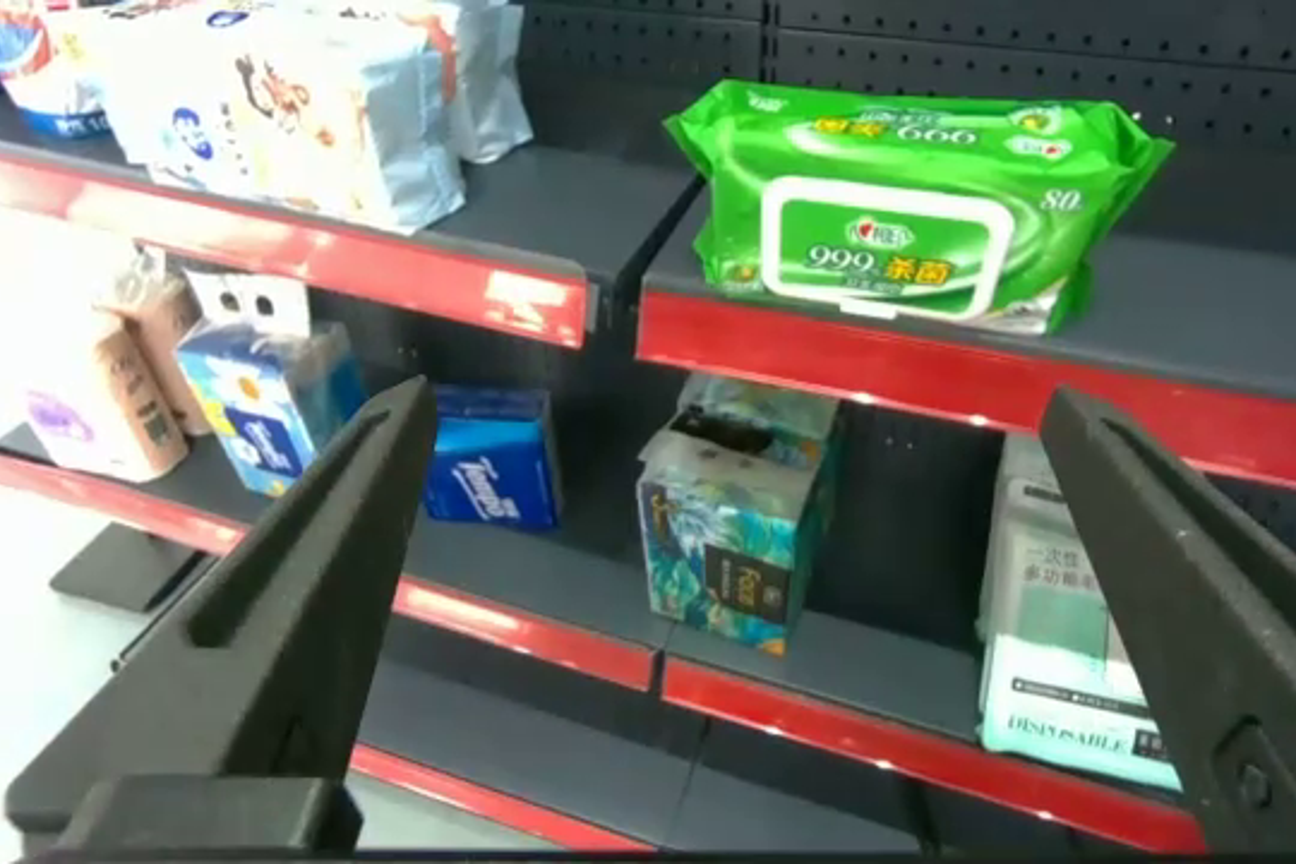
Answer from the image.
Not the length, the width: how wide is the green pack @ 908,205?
10.6 cm
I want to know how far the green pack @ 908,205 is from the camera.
37.5 cm
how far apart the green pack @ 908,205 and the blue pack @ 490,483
60.6 cm
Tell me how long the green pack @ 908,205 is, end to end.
19.2 cm
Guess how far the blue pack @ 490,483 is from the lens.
86.5 cm
